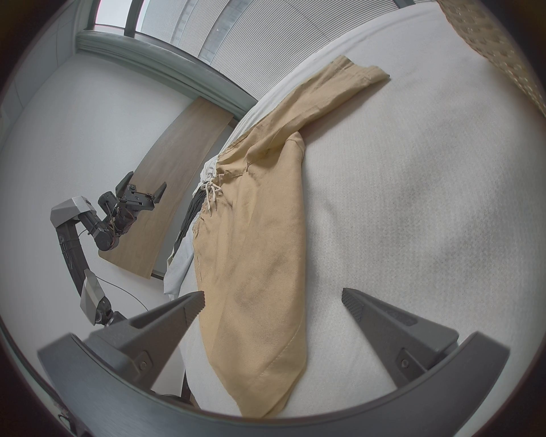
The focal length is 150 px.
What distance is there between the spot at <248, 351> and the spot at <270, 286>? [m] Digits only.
0.049
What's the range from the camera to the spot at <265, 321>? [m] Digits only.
0.082
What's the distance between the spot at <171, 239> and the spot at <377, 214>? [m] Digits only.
1.127
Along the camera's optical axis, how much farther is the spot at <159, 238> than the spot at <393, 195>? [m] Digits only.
0.736
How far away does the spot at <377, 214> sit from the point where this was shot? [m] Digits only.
0.073
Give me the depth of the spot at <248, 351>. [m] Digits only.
0.077
